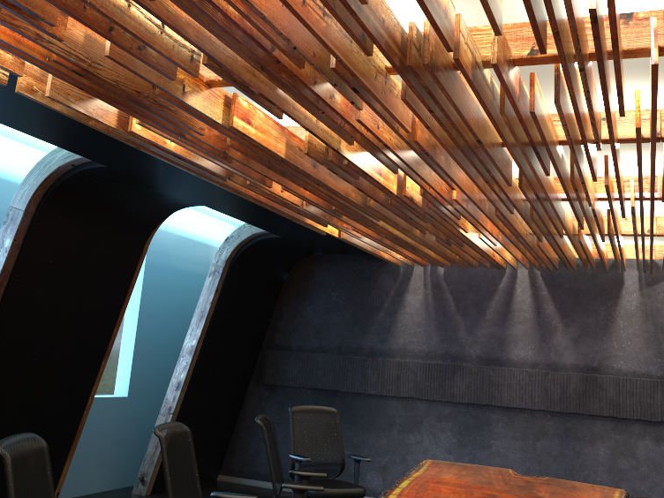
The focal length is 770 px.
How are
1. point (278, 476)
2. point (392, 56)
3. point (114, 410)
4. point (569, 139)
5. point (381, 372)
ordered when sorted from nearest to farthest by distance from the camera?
point (392, 56), point (569, 139), point (278, 476), point (114, 410), point (381, 372)

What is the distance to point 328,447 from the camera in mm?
7625

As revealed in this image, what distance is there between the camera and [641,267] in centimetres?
914

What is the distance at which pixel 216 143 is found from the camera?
4857mm

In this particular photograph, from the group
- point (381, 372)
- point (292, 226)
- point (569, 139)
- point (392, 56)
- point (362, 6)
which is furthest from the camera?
point (381, 372)

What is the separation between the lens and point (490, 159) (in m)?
4.65

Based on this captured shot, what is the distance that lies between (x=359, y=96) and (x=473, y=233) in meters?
4.34

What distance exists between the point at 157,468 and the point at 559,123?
6.54 m

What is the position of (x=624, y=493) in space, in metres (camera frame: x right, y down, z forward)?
(2.33, 1.93, 6.44)

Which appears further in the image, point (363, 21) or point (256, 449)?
point (256, 449)

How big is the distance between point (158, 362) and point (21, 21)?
744 cm

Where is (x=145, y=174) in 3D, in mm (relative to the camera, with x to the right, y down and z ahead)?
(-1541, -616, 6341)

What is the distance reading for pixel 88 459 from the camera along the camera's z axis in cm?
897

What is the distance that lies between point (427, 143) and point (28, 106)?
2.45 m

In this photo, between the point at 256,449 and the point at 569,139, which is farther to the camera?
the point at 256,449

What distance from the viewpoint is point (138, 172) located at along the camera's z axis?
6.29 metres

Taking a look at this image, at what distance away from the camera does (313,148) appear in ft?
16.1

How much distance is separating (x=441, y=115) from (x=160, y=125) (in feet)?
5.33

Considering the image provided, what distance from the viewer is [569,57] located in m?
3.22

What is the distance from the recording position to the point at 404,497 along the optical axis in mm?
5381

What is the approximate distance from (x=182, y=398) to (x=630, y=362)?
519 cm

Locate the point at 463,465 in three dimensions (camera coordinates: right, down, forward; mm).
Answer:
(1210, 1985, 7426)
